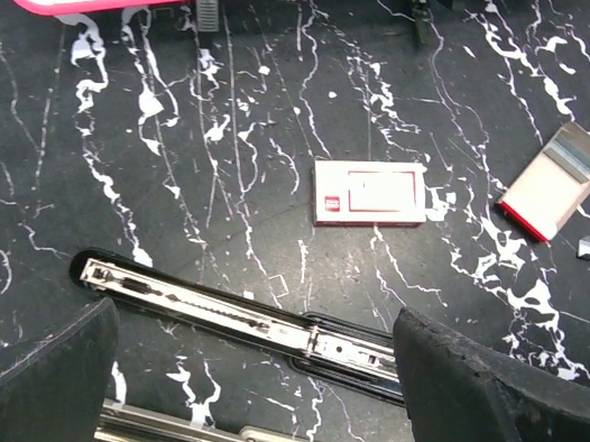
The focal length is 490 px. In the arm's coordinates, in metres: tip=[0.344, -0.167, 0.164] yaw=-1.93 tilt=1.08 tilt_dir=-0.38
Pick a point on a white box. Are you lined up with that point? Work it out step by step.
White box: at (368, 192)
Spot straight below the gripper: (245, 332)
Error right in the image ≈ 0.076 m
Error up in the image ≈ 0.086 m
Image right, in the arm's axes = (cos(yaw), sin(yaw)) = (cos(-1.93), sin(-1.93)) = (-0.352, -0.936)
Image up, in the arm's axes = (-sin(yaw), cos(yaw)) = (0.936, -0.352)
Move = error right × image right + error up × image up = 0.076 × (-0.352, -0.936) + 0.086 × (0.936, -0.352) = (0.054, -0.101) m
New position = tip + move = (0.344, -0.167) + (0.054, -0.101) = (0.398, -0.268) m
Distance to move = √(0.054² + (-0.101)²) = 0.115 m
Lined up (within 0.02 m)? 0.115 ≥ 0.02, so no
